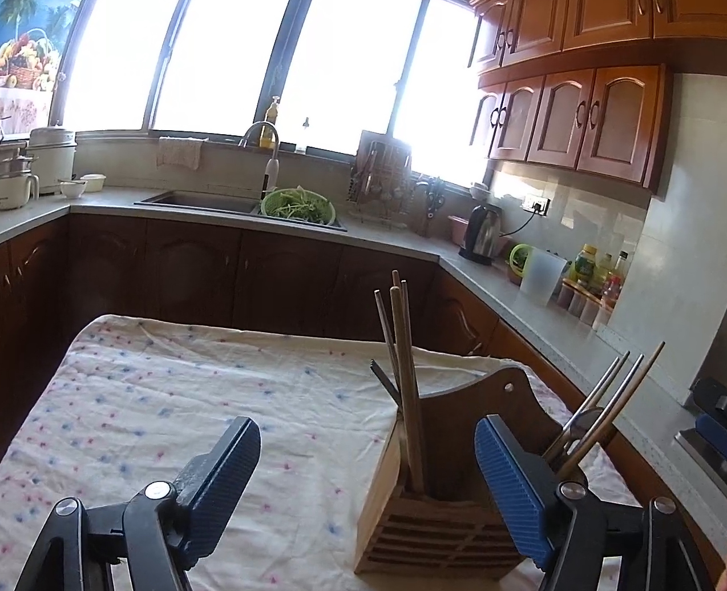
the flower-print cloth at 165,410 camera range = 13 inches
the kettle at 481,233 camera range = 53 inches
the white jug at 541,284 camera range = 40 inches
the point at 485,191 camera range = 74 inches
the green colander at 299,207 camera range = 55 inches
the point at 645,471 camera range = 15 inches
